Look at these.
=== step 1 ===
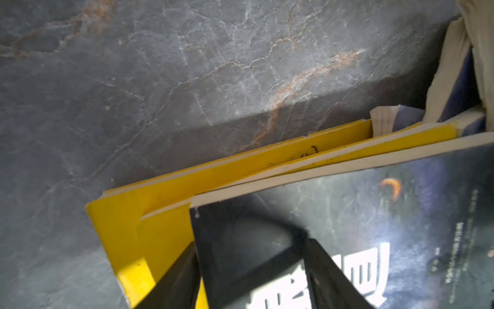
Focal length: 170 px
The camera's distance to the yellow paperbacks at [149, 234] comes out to 9.4 centimetres.
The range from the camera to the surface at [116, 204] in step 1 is 9.0 centimetres.
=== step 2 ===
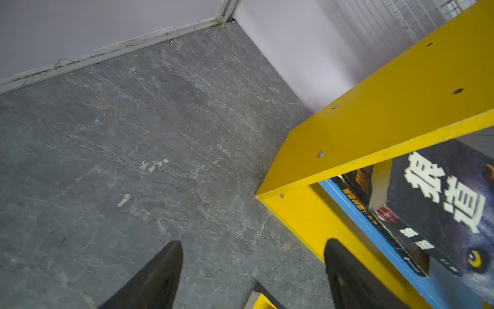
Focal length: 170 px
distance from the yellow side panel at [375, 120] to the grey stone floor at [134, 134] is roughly 31.9 centimetres
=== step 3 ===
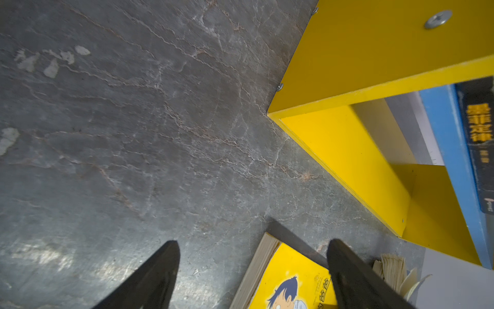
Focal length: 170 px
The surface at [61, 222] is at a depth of 11.8 centimetres.
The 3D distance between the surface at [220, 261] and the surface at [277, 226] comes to 8.1 centimetres.
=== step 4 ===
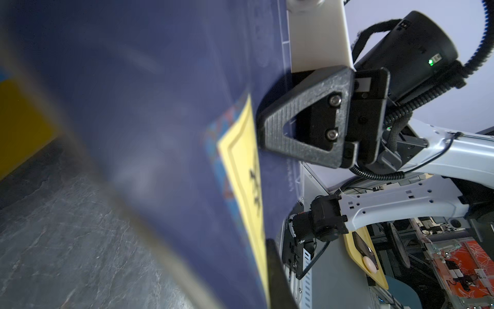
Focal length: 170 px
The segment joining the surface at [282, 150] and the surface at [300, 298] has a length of 43.7 centimetres.
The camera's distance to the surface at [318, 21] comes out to 11.6 centimetres.
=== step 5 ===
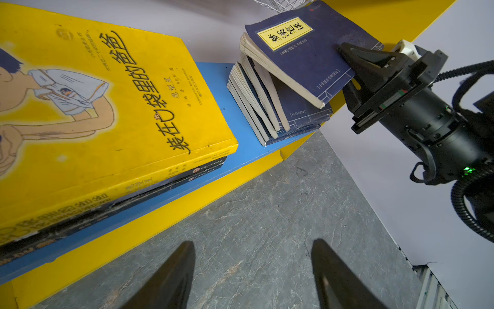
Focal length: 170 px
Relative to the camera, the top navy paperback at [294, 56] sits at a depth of 21.3 centimetres.
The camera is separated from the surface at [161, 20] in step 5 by 35.9 centimetres.
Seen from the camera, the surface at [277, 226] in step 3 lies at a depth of 22.5 centimetres.
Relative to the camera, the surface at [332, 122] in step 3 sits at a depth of 26.6 centimetres.
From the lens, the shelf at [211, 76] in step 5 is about 31.4 centimetres away.
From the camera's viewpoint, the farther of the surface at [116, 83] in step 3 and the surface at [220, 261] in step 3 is the surface at [220, 261] in step 3.
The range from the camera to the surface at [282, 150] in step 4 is 9.3 centimetres.
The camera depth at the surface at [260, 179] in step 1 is 9.5 centimetres.
